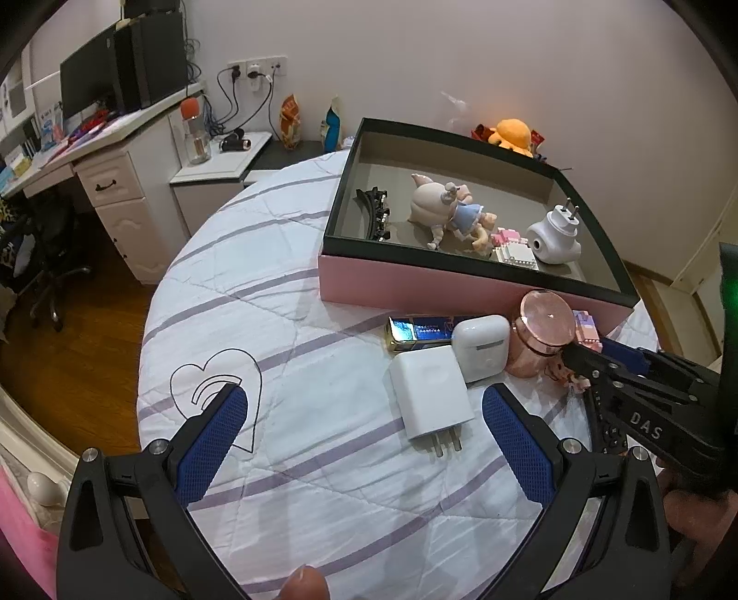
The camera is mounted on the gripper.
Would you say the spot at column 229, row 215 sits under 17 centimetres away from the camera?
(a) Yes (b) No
b
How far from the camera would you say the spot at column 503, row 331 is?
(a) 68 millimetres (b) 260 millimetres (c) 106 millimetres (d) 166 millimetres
d
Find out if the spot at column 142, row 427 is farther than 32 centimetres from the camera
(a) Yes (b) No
b
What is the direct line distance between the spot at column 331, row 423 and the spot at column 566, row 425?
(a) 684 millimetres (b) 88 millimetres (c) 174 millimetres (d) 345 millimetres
c
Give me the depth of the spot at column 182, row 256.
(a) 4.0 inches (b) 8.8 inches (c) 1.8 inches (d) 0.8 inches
b
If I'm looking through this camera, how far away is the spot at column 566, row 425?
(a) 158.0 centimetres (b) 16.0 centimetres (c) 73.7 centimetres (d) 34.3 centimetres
b
